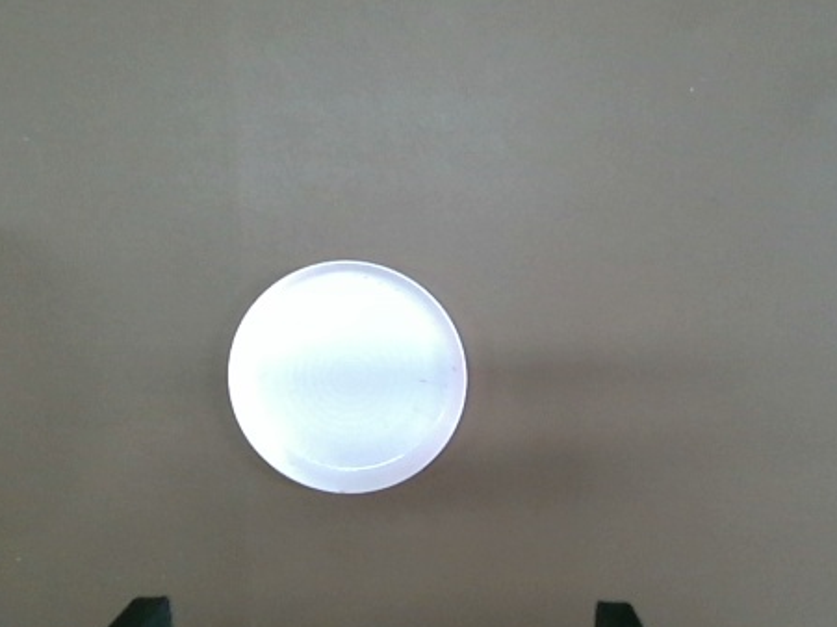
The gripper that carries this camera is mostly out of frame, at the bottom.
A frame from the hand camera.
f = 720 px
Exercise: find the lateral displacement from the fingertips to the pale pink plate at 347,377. 2.3 in to the left
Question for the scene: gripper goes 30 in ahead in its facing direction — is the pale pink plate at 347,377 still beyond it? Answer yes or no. no
